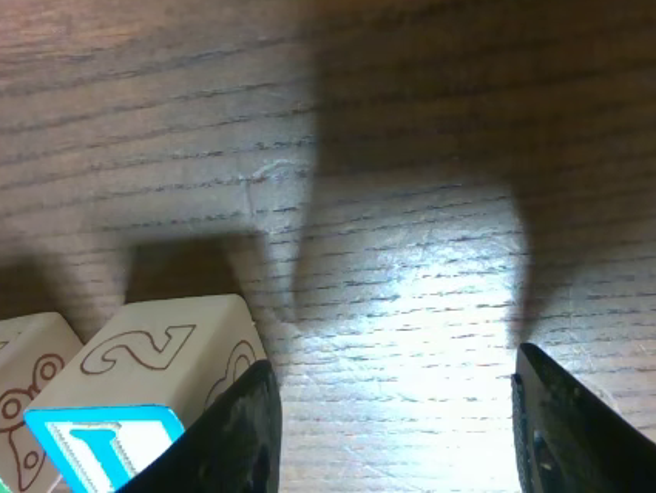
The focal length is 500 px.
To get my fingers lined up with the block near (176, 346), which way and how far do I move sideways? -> 3.8 centimeters left or so.
